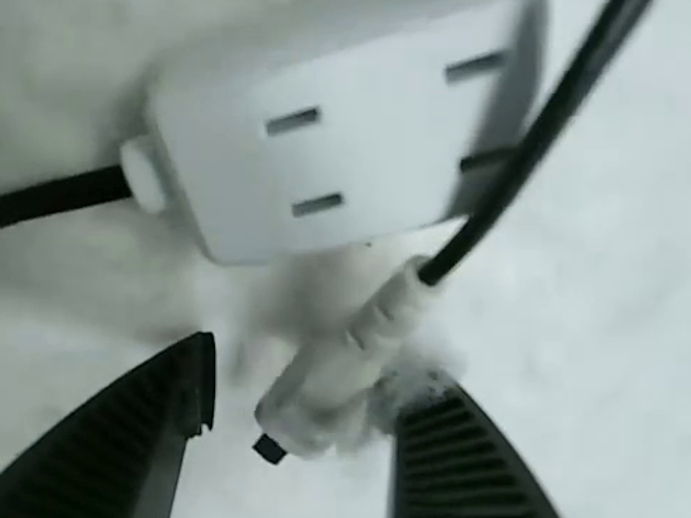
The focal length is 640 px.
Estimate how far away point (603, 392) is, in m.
0.129
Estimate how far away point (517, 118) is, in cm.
7.7
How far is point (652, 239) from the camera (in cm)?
10.9
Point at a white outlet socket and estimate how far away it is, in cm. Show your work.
Pixel: (357, 121)
Edge pixels: (127, 179), (542, 56)
Apparent size = √((542 − 127)² + (179 − 56)²) = 433 px
Actual size ≈ 5.6 cm
Distance from the camera = focal length × actual size / apparent size = 640 × 5.6 / 433 = 8.3 cm
